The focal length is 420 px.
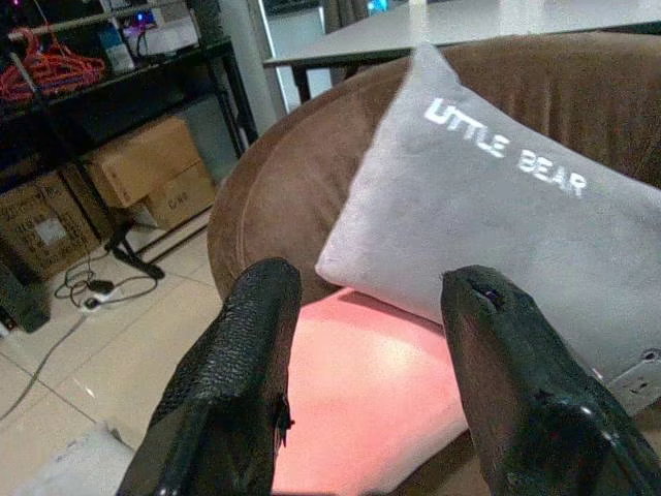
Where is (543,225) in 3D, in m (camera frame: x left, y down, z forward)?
(-0.189, -0.021, 0.382)

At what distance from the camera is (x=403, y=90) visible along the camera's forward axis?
1.259 feet

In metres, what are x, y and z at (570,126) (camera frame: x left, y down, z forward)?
(-0.345, -0.181, 0.615)

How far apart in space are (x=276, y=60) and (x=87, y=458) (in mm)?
1001

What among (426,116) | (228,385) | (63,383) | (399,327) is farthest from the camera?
(63,383)

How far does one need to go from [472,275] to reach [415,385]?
36.1 cm

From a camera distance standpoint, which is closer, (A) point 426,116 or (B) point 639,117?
(A) point 426,116

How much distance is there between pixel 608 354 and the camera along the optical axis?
1.324ft

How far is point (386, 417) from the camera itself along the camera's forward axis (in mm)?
403

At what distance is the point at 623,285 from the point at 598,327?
0.044m

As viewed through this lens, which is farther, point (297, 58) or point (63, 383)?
point (63, 383)

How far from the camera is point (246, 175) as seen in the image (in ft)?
2.212

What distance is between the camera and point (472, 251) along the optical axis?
395mm

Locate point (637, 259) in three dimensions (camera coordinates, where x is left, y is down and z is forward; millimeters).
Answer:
(-277, 10, 384)

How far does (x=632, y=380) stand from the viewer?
0.424 m

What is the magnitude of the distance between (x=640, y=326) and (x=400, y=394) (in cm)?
23.4

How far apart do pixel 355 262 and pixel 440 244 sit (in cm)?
9.1

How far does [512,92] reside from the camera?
0.650 meters

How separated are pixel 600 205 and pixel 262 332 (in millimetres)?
406

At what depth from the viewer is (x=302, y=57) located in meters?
1.007

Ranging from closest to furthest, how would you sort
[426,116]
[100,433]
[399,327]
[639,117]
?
[426,116] < [399,327] < [639,117] < [100,433]

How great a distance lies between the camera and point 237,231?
0.635m

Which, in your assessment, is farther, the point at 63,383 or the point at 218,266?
the point at 63,383
